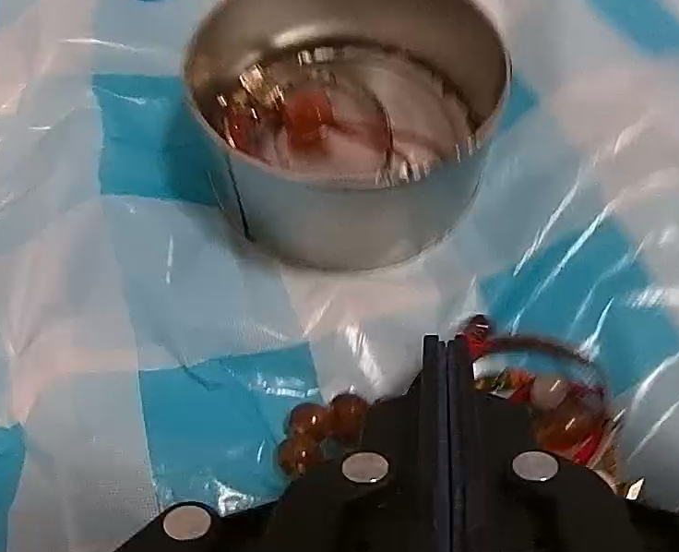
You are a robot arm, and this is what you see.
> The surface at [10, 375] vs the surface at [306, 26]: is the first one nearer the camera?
yes
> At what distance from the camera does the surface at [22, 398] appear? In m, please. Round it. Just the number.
0.16
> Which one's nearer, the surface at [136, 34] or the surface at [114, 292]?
surface at [114, 292]
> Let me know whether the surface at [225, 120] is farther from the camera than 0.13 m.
yes
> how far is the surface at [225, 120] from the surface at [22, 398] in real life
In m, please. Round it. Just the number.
0.11
